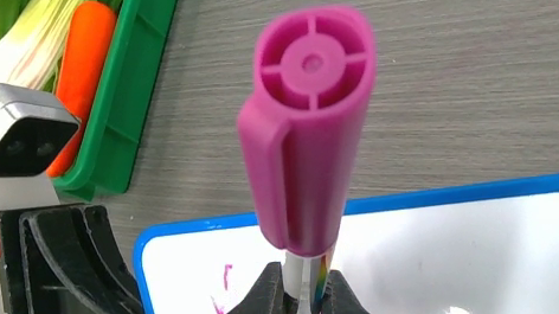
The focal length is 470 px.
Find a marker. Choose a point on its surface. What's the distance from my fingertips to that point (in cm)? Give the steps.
Where the fingertips would meet: pixel (304, 279), depth ≈ 14.9 cm
Marker: pixel (309, 117), depth ≈ 4.8 cm
Ahead = object depth - fingertip depth = 4.8 - 14.9 = -10.1 cm
Right of the fingertips ≈ 0.2 cm
Down from the fingertips ≈ -2.9 cm
Total distance = sqrt(ahead^2 + right^2 + down^2) = sqrt((-10.1)^2 + 0.2^2 + (-2.9)^2) = 10.5 cm
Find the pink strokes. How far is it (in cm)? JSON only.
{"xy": [225, 277], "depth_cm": 20.8}
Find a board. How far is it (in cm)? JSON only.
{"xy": [525, 261], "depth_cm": 15.1}
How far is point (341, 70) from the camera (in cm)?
4.9
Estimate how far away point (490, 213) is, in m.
0.154
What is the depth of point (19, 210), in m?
0.222
